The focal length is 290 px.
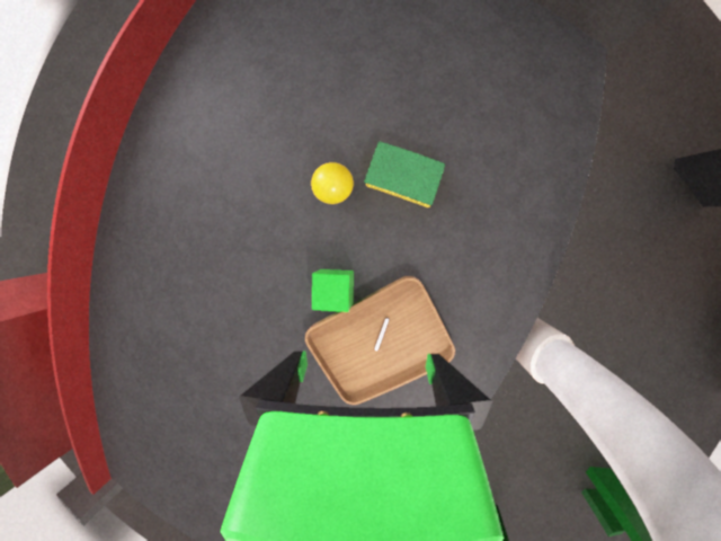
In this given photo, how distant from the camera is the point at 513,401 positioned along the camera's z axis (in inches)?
41.46

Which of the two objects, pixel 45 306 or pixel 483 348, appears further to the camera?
pixel 45 306

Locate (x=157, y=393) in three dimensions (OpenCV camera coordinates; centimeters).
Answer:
(-46.7, 28.3, 50.1)

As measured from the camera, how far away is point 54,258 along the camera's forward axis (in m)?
0.36

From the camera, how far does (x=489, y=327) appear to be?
0.41 m

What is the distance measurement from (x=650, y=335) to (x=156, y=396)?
205.5cm

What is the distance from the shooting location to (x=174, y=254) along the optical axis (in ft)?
1.48

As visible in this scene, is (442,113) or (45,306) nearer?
(442,113)

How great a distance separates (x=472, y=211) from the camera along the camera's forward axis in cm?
39.0

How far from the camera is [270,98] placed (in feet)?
1.31

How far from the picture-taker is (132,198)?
0.45m

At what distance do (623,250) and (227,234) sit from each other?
4.906ft

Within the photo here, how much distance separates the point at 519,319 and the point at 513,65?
0.42 meters

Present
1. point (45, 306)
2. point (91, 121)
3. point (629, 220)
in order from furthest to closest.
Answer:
point (629, 220)
point (45, 306)
point (91, 121)

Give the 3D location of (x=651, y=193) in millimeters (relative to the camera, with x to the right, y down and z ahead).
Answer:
(1438, -381, 855)

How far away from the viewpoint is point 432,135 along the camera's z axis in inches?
15.04

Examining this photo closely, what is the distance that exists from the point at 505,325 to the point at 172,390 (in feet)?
2.17
